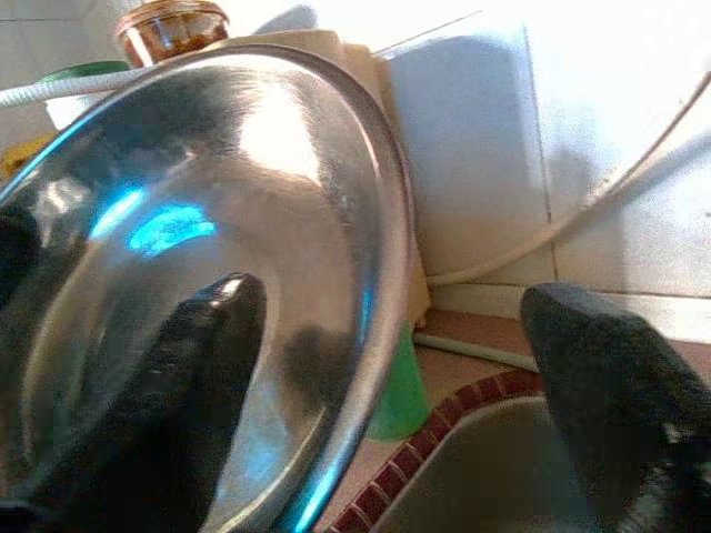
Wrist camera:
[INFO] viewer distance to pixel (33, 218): 16.6 centimeters.
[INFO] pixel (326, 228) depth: 13.0 centimeters.
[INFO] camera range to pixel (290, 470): 10.1 centimeters.
